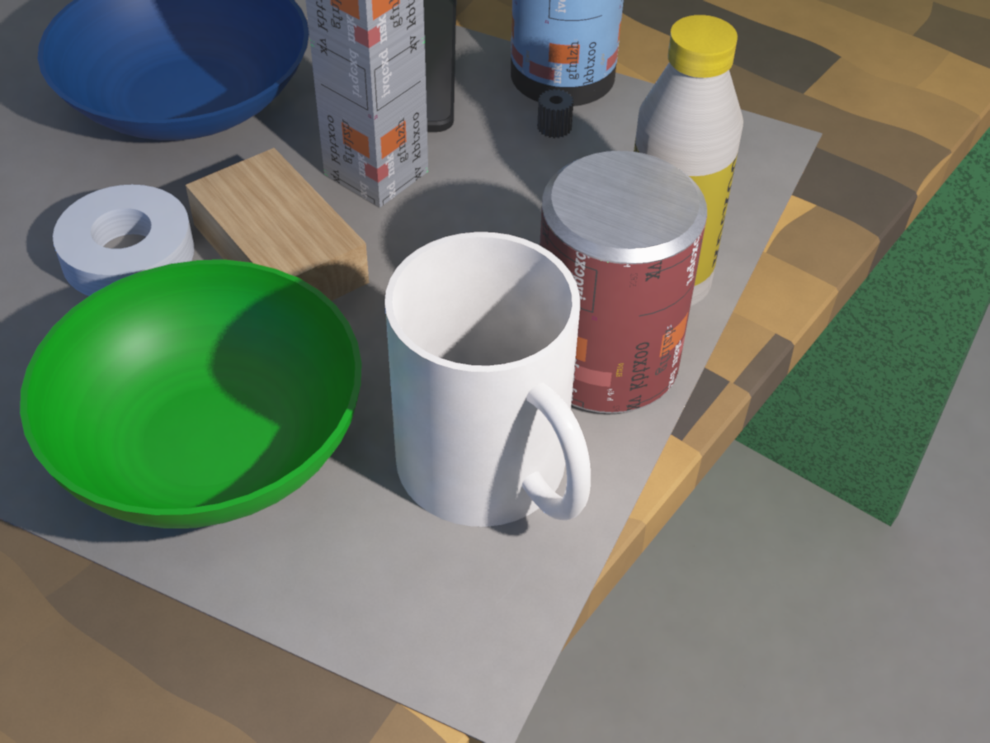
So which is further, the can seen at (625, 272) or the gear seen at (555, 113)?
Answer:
gear
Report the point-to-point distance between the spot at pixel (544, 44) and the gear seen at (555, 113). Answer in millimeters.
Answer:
42
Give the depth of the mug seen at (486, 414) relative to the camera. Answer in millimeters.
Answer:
536
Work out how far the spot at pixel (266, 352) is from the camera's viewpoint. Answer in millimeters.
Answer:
650
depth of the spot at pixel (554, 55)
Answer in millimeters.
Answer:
776
